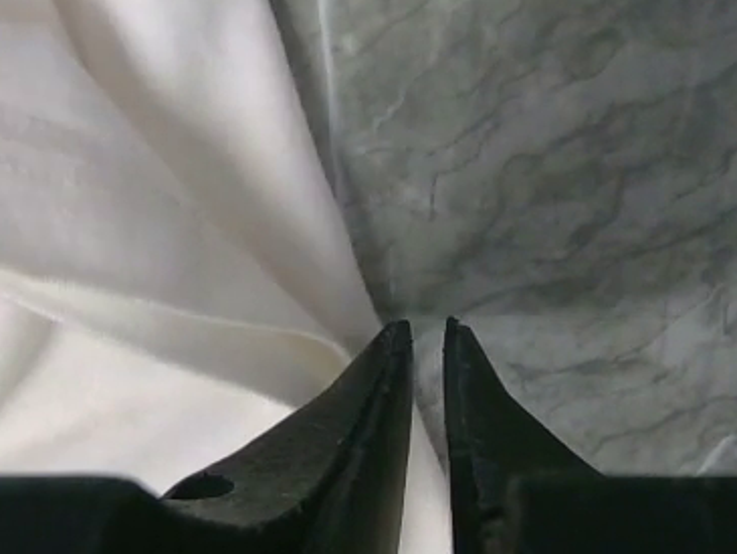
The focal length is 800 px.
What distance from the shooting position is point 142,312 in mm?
148

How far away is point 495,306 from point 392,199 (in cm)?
3.0

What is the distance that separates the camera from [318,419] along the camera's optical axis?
0.100 meters

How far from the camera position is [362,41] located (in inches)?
5.34

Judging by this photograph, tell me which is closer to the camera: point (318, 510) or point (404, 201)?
point (318, 510)

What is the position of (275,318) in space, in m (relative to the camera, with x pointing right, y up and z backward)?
(-0.017, -0.008, -0.152)

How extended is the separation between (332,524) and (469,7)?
9.1 cm

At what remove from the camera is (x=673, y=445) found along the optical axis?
0.170 metres

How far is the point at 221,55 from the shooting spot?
0.133m

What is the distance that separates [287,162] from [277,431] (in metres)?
0.058

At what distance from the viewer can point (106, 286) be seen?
0.142 meters

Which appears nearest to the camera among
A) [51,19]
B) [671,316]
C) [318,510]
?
[318,510]

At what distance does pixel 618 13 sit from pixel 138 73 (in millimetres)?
81

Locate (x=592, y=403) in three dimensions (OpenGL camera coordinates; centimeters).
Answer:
(4.8, -2.7, -16.6)

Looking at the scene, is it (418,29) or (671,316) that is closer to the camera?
(418,29)

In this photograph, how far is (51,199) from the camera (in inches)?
5.41

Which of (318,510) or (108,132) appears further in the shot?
(108,132)

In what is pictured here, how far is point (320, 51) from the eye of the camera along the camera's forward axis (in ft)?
0.450

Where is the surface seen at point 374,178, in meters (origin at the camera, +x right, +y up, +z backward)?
(0.001, 0.018, -0.147)

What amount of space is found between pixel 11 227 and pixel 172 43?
4.0 cm

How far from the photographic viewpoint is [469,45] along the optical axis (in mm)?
134

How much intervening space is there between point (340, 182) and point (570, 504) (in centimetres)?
11.9

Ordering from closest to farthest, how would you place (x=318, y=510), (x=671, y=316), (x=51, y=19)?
(x=318, y=510) → (x=51, y=19) → (x=671, y=316)
